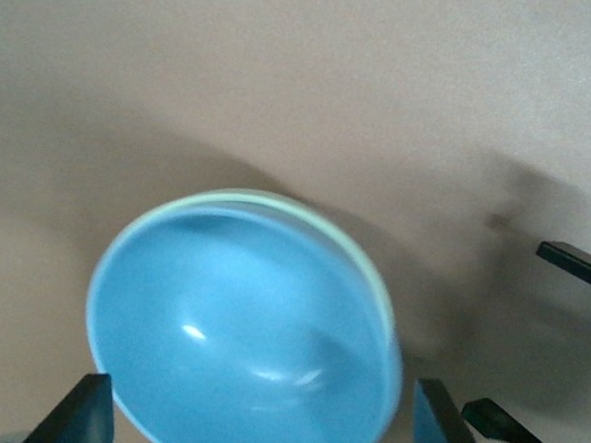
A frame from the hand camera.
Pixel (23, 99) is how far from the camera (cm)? About 24.5 centimeters from the camera.
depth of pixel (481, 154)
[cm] Maybe 24.7 centimeters.
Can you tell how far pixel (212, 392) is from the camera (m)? About 0.261 meters.
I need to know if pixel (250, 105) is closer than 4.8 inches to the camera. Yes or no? No
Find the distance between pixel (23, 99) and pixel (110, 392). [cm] It's about 16.3 centimeters.
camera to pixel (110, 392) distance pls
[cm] I'd say 15.1 centimeters.
